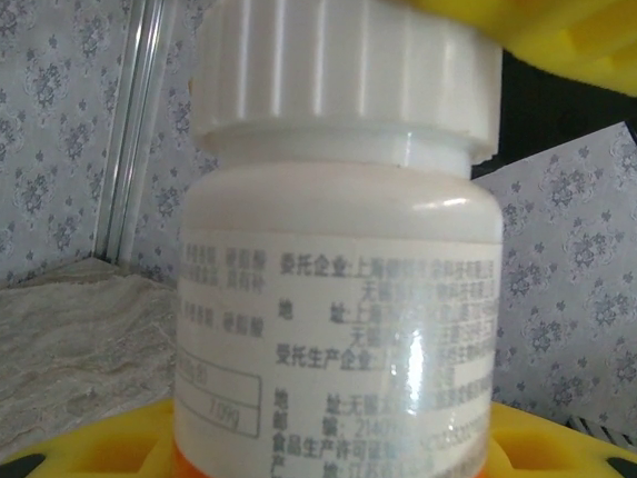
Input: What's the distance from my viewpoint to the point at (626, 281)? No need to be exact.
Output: 56cm.
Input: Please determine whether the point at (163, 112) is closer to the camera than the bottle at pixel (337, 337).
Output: No.
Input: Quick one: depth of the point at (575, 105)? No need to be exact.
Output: 10cm.
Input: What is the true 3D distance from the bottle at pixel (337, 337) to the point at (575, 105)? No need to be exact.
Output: 9cm.
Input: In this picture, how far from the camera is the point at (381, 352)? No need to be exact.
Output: 5cm.
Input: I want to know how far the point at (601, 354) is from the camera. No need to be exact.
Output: 59cm.
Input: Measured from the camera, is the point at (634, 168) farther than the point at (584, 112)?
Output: Yes.
